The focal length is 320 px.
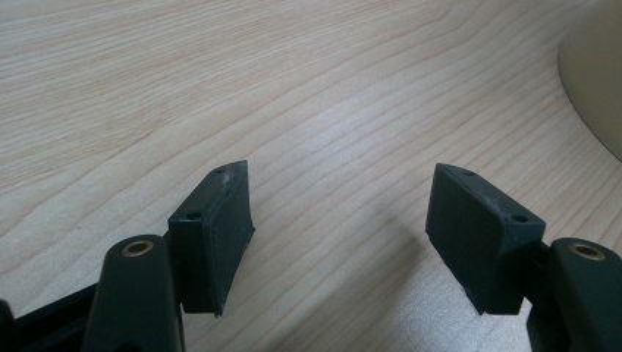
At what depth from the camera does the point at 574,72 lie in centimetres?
14.9

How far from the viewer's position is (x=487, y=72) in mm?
153

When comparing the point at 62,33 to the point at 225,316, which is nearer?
the point at 225,316

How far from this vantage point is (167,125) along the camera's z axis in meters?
0.123

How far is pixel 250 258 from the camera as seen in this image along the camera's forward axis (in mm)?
104

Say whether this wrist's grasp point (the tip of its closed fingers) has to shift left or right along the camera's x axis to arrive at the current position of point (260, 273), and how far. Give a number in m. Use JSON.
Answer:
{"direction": "left", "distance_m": 0.026}

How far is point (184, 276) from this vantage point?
0.068 m

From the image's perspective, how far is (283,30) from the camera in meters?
0.152

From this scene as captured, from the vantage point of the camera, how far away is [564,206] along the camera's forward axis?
4.88 inches

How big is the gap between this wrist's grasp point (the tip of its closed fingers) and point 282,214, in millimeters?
21

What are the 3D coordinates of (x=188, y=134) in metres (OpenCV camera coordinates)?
(-0.047, -0.016, 0.122)

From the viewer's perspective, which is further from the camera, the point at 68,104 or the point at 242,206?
the point at 68,104

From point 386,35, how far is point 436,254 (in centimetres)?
10.8

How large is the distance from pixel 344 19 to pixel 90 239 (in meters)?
0.144

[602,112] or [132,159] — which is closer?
[132,159]

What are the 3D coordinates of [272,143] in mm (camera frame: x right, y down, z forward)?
(-15, -13, 124)

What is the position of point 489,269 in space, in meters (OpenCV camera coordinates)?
(0.040, 0.021, 0.070)

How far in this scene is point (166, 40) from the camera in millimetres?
142

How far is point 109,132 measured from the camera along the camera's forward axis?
11.9cm

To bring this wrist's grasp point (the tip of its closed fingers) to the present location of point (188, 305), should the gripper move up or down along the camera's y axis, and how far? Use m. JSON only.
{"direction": "down", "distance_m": 0.021}

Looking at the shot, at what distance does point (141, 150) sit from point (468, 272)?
114 millimetres

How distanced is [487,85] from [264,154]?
0.110 meters

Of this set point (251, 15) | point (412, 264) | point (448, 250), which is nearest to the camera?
point (448, 250)

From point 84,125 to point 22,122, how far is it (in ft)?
0.071

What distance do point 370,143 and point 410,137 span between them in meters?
0.018

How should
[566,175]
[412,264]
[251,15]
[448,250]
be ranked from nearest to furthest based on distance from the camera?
1. [448,250]
2. [412,264]
3. [566,175]
4. [251,15]

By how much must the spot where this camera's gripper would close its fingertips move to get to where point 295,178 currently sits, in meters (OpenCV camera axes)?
(-0.015, -0.007, 0.005)
